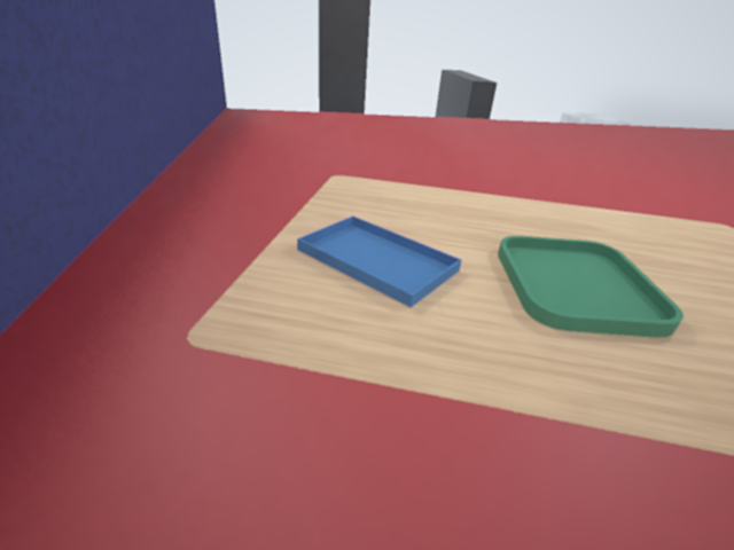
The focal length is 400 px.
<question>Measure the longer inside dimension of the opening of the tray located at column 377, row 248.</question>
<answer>About 6.0 in.</answer>
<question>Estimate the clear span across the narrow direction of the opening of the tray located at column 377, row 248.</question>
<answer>About 3.6 in.</answer>
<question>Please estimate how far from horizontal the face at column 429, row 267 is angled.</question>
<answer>About 0 degrees.</answer>
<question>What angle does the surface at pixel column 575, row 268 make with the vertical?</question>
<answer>About 90 degrees.</answer>
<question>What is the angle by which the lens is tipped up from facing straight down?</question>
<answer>About 58 degrees.</answer>
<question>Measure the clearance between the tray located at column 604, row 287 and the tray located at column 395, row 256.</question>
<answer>About 2.0 in.</answer>
